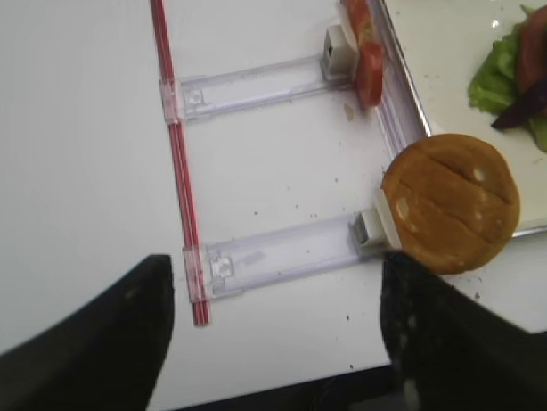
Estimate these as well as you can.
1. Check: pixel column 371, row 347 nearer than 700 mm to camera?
yes
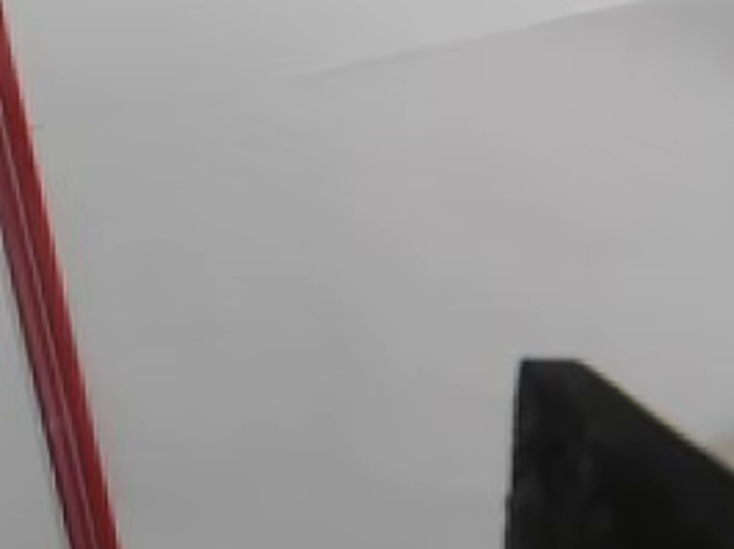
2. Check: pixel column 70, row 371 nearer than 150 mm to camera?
no
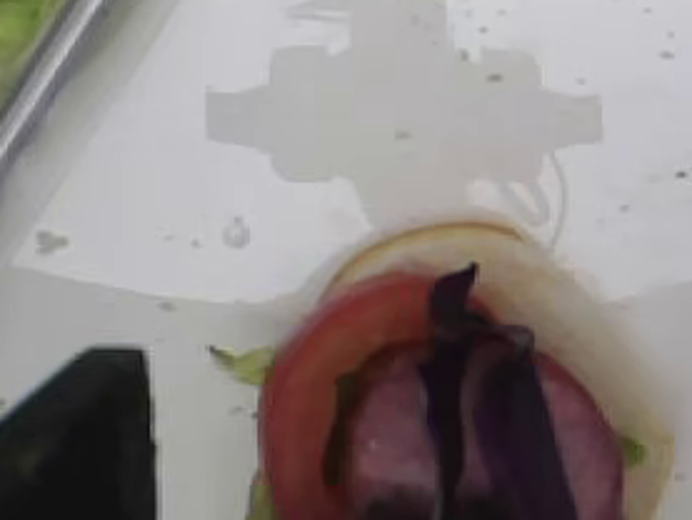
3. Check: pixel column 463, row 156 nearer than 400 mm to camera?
yes
